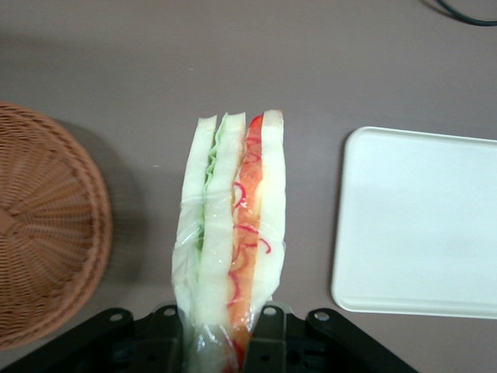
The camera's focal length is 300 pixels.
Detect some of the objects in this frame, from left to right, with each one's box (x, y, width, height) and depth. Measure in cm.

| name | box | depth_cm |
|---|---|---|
| brown wicker basket | [0, 102, 112, 248] | 38.7 |
| white rectangular tray | [332, 127, 165, 192] | 44.4 |

